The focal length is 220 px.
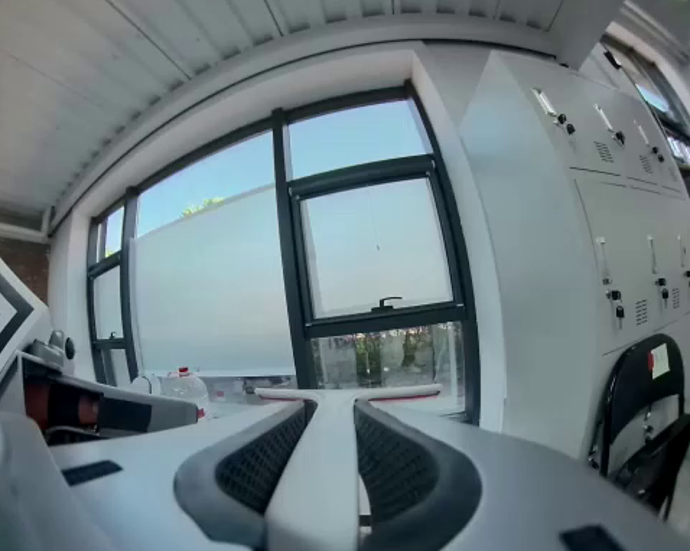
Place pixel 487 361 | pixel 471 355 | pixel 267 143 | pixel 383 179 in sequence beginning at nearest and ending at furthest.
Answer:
1. pixel 487 361
2. pixel 471 355
3. pixel 383 179
4. pixel 267 143

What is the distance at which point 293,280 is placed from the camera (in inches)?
46.50

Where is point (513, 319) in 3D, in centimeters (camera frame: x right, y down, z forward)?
(62.2, 14.9, 69.3)

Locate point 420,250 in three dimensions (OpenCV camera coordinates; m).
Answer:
(0.427, -0.145, 1.211)

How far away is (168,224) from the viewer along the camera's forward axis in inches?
60.41

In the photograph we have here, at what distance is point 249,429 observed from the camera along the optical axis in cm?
6.2

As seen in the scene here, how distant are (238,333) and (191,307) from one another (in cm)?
47.6

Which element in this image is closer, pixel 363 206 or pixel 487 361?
pixel 487 361

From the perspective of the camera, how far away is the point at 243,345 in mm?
1295

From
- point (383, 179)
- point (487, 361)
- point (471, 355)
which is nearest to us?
point (487, 361)

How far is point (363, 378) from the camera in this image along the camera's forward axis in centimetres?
117.6

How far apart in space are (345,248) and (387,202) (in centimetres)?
37.1

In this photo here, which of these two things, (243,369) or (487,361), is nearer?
(487,361)

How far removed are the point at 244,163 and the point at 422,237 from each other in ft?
4.49

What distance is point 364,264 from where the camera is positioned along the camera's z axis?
124.9cm

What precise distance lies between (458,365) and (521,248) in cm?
78.3

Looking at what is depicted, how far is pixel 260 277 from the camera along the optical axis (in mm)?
1315

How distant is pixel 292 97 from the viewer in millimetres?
1288

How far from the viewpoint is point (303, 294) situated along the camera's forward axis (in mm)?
1199

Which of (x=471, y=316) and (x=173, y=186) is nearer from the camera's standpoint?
(x=471, y=316)

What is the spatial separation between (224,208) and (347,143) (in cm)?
96.7

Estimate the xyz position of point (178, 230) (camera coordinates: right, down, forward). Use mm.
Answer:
(-1341, -397, 1501)

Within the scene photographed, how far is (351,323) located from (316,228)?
604 mm
